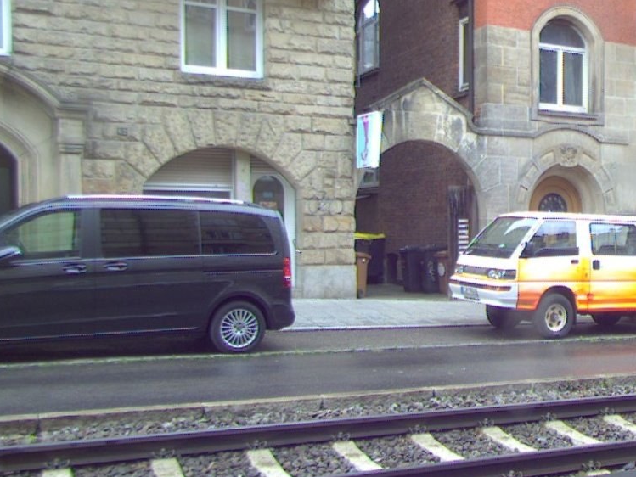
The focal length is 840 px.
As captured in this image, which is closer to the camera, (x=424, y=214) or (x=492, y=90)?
(x=492, y=90)

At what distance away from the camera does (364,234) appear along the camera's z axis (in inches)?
902

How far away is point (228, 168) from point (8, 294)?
646 cm

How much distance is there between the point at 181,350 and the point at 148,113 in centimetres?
578

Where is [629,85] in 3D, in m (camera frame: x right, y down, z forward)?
(7.30, -3.52, 18.83)

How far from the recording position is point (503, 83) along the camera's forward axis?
1767 centimetres

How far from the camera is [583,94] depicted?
18.7 meters

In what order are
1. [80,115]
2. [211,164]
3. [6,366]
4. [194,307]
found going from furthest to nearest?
[211,164]
[80,115]
[194,307]
[6,366]

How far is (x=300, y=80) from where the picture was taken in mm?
16235

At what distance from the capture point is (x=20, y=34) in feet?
48.7

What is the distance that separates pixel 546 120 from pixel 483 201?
238 centimetres

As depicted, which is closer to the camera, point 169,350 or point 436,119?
point 169,350

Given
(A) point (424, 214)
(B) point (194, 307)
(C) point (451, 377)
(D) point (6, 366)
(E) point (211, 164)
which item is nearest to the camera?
(C) point (451, 377)

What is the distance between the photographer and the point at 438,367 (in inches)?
371

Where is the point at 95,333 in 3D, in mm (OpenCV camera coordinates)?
(-2536, 1096, 10694)

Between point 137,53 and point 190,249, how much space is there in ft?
18.7

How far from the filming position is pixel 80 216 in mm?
10676

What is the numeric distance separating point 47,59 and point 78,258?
5568 mm

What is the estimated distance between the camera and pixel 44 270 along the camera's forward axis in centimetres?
1049

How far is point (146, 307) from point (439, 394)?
439cm

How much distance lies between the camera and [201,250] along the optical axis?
11.0 metres

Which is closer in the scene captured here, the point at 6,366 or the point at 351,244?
the point at 6,366

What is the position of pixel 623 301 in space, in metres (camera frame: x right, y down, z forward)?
(5.07, 1.02, 13.29)
